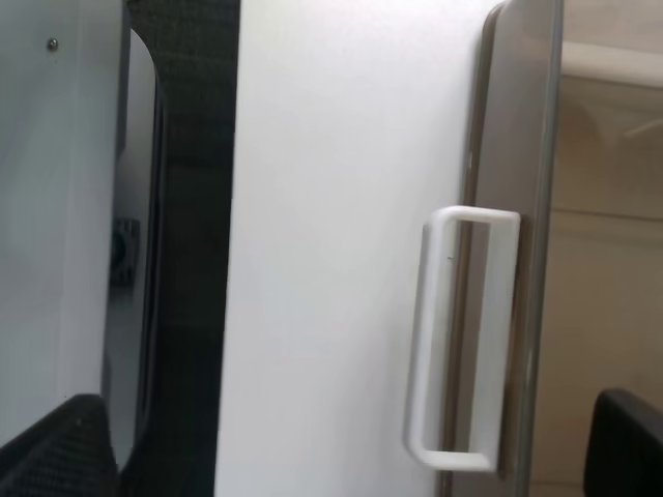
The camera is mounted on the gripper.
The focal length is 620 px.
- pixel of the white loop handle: (422, 331)
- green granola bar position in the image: green granola bar not found
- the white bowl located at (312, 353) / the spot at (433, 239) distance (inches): can't see any white bowl
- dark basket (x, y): can't see any dark basket
